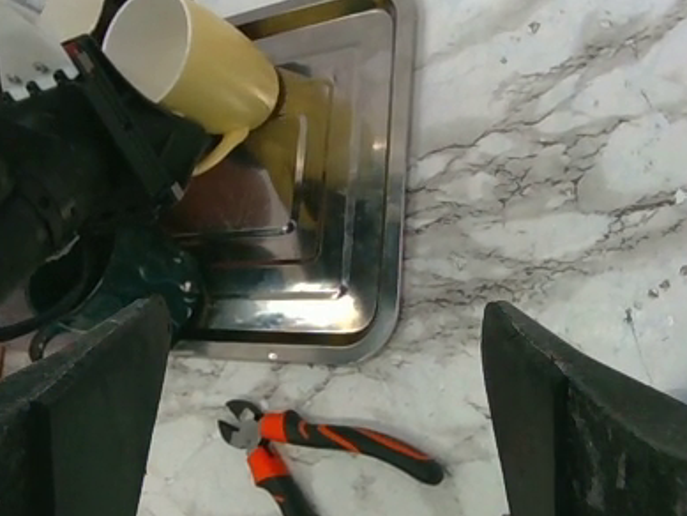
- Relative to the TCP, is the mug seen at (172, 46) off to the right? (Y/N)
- N.
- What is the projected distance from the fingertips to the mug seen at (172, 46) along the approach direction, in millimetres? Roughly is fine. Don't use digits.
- Three hundred eight millimetres.
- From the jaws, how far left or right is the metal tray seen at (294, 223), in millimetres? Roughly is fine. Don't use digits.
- Thirty millimetres to the left.
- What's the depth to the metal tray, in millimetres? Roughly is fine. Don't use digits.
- Four hundred seventy-two millimetres.
